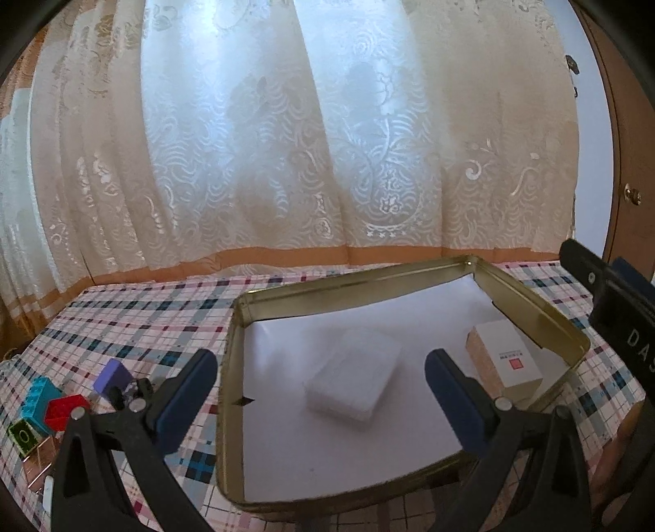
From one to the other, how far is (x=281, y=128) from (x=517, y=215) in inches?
14.92

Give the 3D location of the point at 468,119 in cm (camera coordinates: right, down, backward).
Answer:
(20.7, -22.4, -24.9)

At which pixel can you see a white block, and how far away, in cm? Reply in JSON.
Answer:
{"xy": [352, 379], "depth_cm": 17.2}

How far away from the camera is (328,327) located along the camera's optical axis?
0.249 meters

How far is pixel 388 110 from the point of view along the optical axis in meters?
0.253

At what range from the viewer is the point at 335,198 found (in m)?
0.330

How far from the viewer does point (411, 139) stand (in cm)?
26.8

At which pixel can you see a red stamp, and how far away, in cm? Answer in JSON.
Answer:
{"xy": [518, 364], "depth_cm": 14.1}

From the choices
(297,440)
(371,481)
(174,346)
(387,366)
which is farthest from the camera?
(174,346)

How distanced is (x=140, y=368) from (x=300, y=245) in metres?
0.275

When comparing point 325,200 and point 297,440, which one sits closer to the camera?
point 297,440

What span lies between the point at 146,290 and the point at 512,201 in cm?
64.2

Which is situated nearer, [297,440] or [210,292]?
[297,440]

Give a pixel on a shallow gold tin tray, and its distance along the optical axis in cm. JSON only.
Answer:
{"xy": [230, 381], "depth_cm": 15.9}

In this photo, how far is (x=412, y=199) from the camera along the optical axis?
1.034 feet

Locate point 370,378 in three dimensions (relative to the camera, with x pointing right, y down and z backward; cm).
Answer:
(3.7, 7.2, -17.3)

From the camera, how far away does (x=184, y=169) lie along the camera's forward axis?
307 millimetres

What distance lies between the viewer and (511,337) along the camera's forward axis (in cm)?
16.7

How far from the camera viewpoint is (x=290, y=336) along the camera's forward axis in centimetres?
24.0

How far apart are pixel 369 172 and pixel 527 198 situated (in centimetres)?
26.8
